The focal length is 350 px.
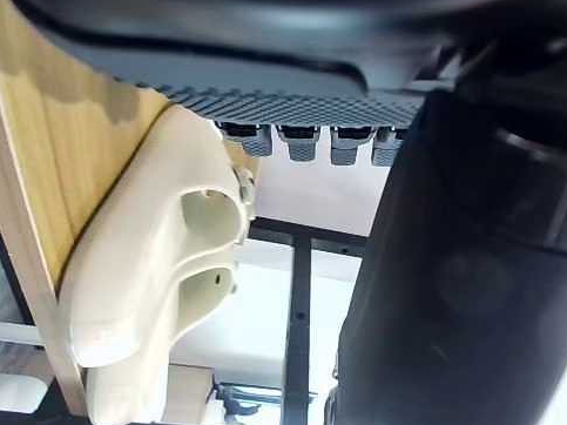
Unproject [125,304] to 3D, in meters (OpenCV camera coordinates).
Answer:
(-0.079, 0.046, 0.189)

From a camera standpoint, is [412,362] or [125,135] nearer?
[412,362]

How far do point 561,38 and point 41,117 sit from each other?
0.550 ft

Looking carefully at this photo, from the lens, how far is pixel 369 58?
0.155ft

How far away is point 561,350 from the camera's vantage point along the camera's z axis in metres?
0.044

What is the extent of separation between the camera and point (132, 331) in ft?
0.649

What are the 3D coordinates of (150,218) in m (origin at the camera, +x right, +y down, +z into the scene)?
(-0.072, 0.004, 0.207)

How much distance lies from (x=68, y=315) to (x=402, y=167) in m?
0.184

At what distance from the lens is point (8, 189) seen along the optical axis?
145mm

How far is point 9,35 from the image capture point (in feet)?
0.398

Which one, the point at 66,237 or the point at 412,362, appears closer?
the point at 412,362

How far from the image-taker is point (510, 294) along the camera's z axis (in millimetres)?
41

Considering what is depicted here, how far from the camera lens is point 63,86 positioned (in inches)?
6.29

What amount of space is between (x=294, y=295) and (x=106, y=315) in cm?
24.0

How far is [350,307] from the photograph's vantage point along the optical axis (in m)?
0.060

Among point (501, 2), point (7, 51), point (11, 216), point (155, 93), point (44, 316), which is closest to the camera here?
point (501, 2)

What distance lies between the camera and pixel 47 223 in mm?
165

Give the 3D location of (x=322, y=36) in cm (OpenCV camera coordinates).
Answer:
(0.5, -2.3, 4.5)

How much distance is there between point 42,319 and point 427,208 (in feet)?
0.686

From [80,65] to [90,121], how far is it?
1.11 inches

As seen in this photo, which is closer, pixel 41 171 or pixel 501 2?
pixel 501 2

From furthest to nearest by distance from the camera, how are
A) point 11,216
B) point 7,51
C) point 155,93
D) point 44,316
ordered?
point 155,93, point 44,316, point 11,216, point 7,51

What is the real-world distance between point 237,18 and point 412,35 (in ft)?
0.072
